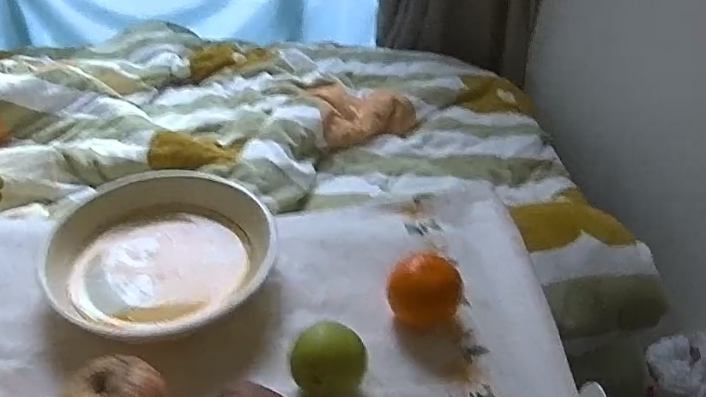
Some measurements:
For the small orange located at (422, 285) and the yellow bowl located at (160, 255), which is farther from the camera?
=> The yellow bowl.
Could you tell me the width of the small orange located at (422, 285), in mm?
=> Best guess: 56 millimeters.
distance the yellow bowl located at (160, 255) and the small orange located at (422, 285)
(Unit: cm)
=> Around 22.1 centimeters, point to point.
